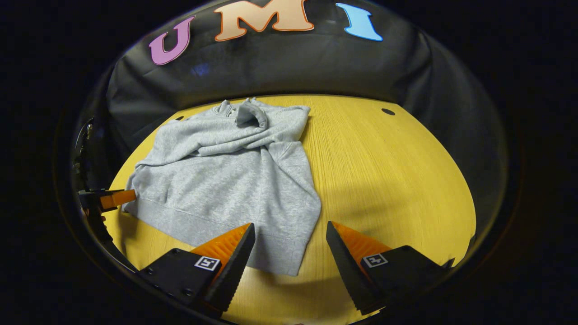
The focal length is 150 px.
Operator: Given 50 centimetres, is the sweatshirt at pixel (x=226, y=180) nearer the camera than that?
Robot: yep
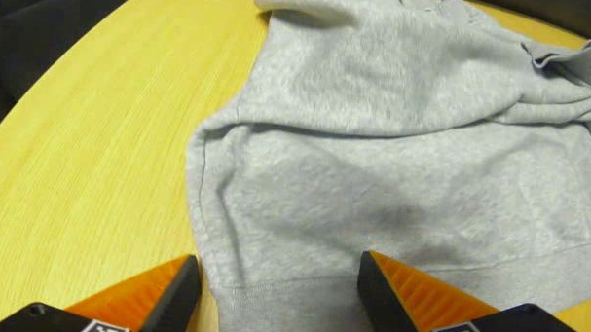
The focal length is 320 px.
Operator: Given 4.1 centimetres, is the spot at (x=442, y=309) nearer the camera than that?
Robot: nope
